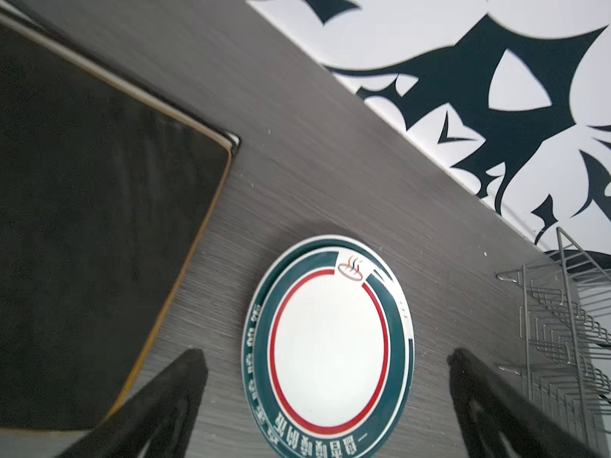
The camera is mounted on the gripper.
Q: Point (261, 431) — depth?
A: It's roughly 212mm from the lens.
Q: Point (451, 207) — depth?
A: It's roughly 449mm from the lens.
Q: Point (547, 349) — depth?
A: It's roughly 464mm from the lens.
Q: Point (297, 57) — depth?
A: It's roughly 370mm from the lens.
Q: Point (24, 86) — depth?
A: It's roughly 188mm from the lens.
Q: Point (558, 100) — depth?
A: It's roughly 352mm from the lens.
